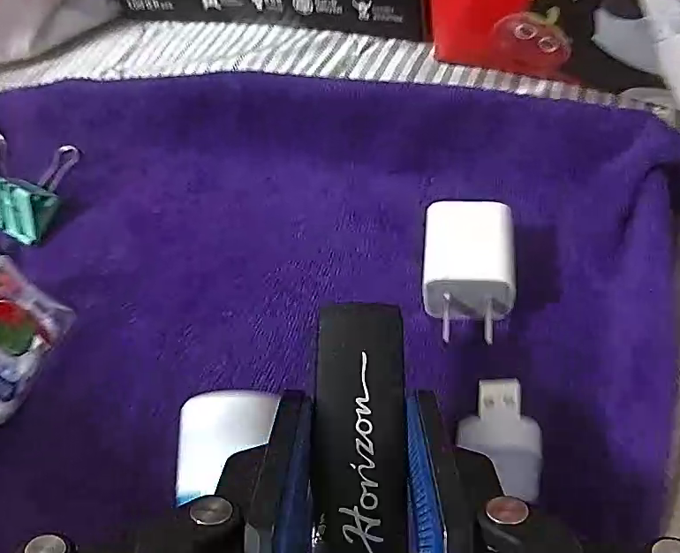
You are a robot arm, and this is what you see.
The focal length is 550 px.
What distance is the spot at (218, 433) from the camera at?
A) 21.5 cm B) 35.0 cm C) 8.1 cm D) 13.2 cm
D
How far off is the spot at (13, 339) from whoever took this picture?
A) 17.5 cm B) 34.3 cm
A
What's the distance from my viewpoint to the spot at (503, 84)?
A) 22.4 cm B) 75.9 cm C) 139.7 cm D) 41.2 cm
A
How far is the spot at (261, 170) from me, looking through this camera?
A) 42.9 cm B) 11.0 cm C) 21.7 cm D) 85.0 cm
C
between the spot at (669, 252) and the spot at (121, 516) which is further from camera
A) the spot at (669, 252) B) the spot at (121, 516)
B
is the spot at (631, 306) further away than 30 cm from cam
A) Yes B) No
B
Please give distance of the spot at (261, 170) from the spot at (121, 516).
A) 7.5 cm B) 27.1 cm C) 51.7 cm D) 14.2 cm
D
